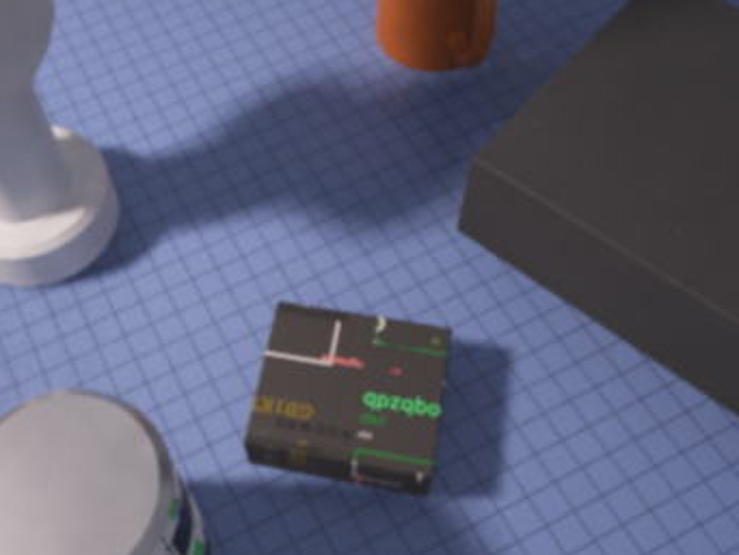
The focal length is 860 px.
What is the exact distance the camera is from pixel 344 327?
39.8 centimetres

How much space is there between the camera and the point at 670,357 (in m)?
0.416

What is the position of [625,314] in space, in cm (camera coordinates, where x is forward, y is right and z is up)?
(41.6, 11.8, -1.7)

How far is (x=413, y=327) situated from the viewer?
1.311 feet

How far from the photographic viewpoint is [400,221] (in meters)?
0.465

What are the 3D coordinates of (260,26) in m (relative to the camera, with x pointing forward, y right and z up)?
(0.537, -0.069, 0.157)

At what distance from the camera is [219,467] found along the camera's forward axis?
390mm

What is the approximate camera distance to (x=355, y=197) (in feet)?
1.547

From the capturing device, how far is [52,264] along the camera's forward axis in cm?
42.1

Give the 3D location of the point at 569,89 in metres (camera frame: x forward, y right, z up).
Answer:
(0.433, 0.096, 0.091)

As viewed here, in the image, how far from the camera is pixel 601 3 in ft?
1.815

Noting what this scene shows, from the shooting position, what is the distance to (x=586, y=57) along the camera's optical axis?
1.458ft
